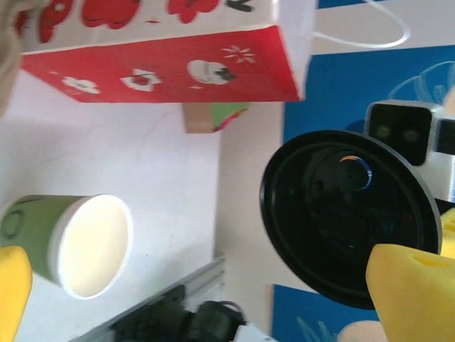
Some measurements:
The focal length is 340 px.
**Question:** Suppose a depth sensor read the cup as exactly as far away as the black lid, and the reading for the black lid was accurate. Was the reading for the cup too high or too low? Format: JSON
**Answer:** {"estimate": "too low"}

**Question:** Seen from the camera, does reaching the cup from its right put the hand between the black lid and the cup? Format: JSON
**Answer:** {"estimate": "yes"}

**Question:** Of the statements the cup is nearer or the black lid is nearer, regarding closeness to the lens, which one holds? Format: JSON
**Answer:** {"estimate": "the black lid is nearer"}

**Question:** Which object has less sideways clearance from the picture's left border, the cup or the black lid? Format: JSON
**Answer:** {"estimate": "the cup"}

